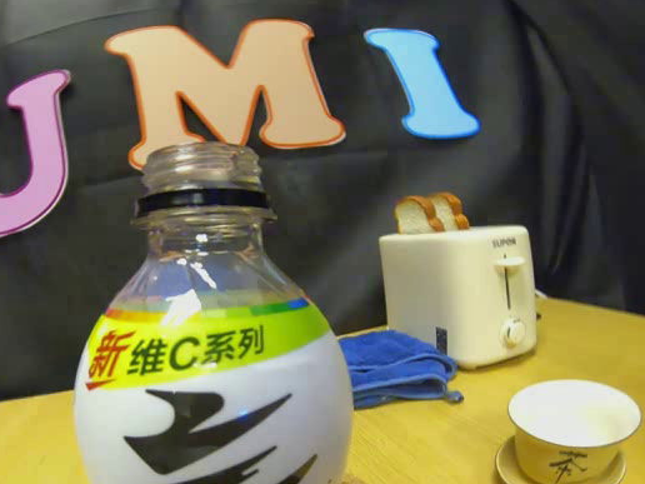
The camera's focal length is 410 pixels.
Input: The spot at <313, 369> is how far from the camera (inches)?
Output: 2.7
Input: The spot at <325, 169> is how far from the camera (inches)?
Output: 28.7
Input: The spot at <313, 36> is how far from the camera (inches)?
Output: 28.7
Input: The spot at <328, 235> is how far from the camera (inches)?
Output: 28.9
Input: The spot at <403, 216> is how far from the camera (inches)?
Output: 23.2
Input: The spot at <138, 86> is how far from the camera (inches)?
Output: 23.2
